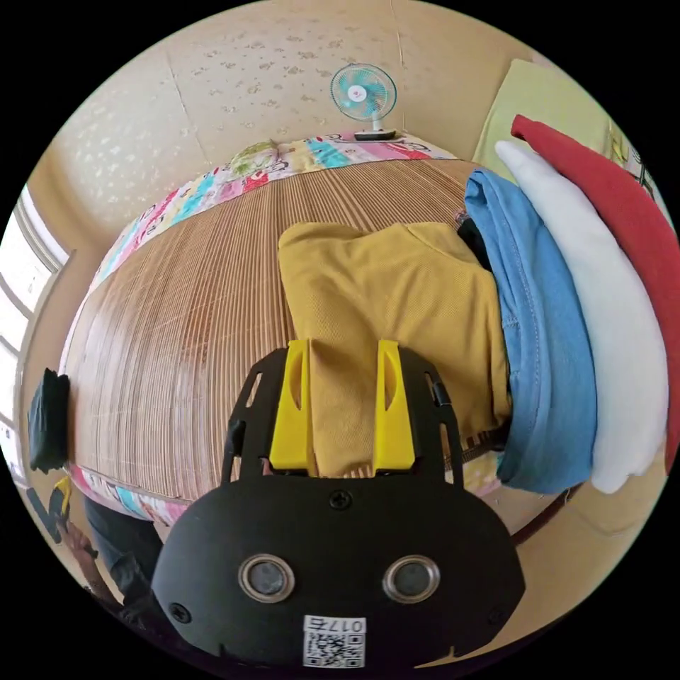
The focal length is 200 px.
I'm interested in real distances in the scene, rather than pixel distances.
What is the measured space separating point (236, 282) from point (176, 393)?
0.685 ft

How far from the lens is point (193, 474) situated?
18.8cm

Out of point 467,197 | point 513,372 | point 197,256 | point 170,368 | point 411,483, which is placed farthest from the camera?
point 197,256

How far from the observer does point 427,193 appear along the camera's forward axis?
1.245ft

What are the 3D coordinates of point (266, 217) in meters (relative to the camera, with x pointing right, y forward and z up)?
(-0.177, 0.395, 0.308)

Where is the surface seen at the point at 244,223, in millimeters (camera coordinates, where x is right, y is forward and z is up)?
(-238, 403, 304)

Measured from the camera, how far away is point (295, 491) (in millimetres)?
47

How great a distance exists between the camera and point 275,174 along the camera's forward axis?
0.546m

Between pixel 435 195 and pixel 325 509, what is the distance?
58.1 centimetres

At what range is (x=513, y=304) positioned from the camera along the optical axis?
4.86 inches

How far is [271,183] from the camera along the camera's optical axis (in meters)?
0.504

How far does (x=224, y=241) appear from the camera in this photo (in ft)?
1.253

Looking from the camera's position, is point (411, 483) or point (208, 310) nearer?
point (411, 483)

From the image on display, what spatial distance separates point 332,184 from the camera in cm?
43.7

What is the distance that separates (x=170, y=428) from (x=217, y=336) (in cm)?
15.9

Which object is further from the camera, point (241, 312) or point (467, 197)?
point (241, 312)

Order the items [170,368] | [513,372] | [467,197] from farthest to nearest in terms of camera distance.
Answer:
[170,368]
[467,197]
[513,372]

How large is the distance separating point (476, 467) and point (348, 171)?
758 mm

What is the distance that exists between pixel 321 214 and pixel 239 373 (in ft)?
1.159

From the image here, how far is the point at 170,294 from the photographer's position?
0.334m

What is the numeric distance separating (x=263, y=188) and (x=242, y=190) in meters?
0.117

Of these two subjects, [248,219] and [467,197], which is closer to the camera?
[467,197]

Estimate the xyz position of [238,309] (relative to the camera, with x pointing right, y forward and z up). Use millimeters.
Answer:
(-161, 285, 59)
